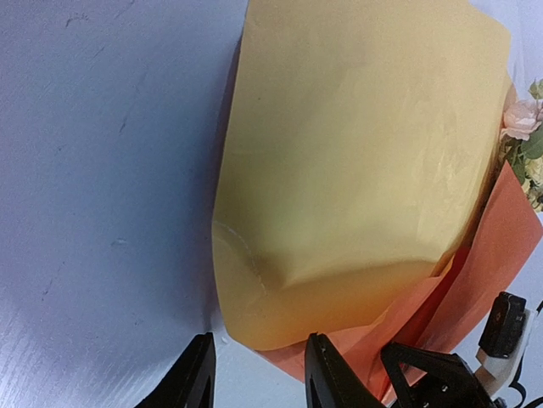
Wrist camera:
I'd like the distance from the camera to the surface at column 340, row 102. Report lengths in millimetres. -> 101mm from the camera.
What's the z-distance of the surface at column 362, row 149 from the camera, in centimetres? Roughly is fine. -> Around 12cm.
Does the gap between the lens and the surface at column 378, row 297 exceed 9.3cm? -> Yes
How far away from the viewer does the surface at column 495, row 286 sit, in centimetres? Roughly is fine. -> The depth is 24cm.
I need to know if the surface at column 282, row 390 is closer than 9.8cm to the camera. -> No
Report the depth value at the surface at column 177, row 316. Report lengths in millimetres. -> Roughly 89mm.
